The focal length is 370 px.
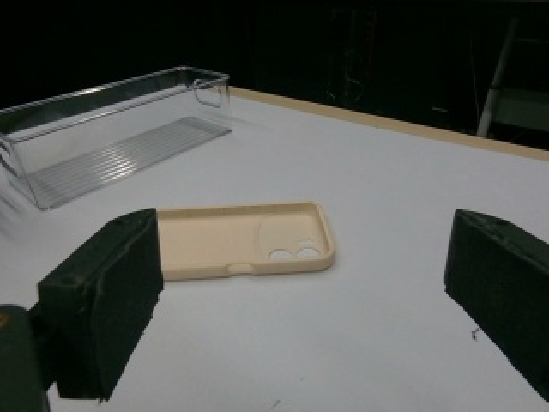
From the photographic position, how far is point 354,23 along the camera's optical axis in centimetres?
193.0

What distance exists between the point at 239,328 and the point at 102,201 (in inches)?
8.28

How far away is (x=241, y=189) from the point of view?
1.213ft

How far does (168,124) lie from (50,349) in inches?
15.44

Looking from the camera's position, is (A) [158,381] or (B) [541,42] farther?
(B) [541,42]

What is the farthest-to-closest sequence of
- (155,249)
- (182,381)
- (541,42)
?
(541,42), (182,381), (155,249)

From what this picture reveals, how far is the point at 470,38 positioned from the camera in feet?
5.29

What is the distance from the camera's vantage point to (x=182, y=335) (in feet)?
0.74

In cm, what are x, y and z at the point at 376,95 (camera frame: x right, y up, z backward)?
(56.6, 61.5, -207.2)

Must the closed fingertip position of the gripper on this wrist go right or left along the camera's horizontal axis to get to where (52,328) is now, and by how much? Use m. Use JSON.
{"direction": "left", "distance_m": 0.046}

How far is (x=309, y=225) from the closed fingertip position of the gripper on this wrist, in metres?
0.21

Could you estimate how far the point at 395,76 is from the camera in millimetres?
1898

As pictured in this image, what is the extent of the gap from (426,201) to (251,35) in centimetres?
165.5

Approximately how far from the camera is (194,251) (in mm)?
291

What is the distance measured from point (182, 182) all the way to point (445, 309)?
26.8cm

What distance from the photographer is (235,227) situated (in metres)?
0.32

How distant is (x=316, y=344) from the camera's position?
0.22 meters

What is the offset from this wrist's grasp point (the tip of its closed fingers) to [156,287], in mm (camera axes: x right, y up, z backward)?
(-38, -14, 18)

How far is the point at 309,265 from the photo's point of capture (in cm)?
26.7

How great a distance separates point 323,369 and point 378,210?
0.17 metres

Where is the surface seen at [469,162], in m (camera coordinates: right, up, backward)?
(0.211, 0.048, -0.406)

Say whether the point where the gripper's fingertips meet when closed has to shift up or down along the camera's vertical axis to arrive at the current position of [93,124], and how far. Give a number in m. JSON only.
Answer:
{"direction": "up", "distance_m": 0.086}

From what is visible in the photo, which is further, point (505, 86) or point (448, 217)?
point (505, 86)

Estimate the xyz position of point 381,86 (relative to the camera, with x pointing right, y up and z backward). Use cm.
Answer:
(57.8, 64.4, -201.3)

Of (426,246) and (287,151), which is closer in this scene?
(426,246)

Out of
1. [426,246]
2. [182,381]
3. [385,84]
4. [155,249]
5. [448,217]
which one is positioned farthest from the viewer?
[385,84]

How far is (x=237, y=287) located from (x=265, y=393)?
0.08m
